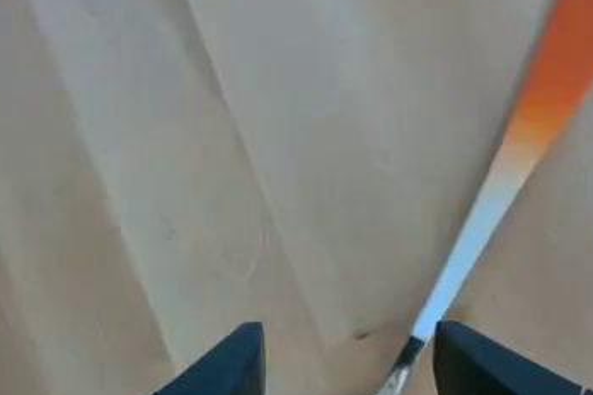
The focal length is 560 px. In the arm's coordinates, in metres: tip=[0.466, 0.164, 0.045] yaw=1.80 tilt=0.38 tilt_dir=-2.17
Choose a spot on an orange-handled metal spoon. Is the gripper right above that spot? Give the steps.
Orange-handled metal spoon: at (476, 244)
Going straight down, the gripper lands at: (392, 312)
Offset right in the picture ~ 0.021 m
Offset up in the picture ~ 0.020 m
Picture right, in the arm's axes = (cos(yaw), sin(yaw)) = (cos(1.80), sin(1.80)) = (-0.227, 0.974)
Picture up, in the arm's axes = (-sin(yaw), cos(yaw)) = (-0.974, -0.227)
Move = offset right * picture right + offset up * picture up = 0.021 * (-0.227, 0.974) + 0.020 * (-0.974, -0.227) = (-0.024, 0.016) m
Goal = tip + move = (0.466, 0.164) + (-0.024, 0.016) = (0.442, 0.180) m
Distance to move = sqrt((-0.024)**2 + 0.016**2) = 0.029 m
Lined up (within 0.02 m)? 0.029 >= 0.02, so no
